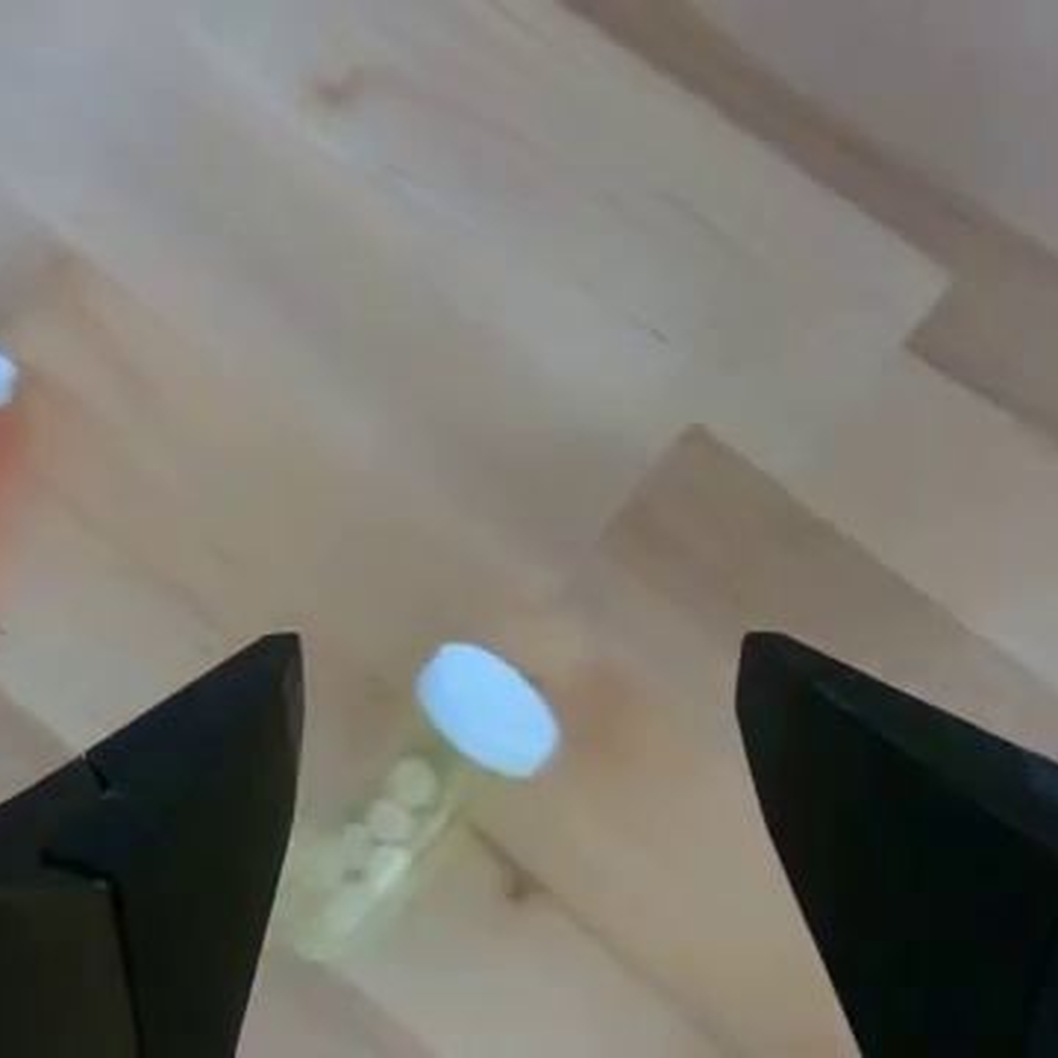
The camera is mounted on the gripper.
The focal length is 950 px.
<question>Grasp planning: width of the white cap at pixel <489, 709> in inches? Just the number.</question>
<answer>1.1</answer>
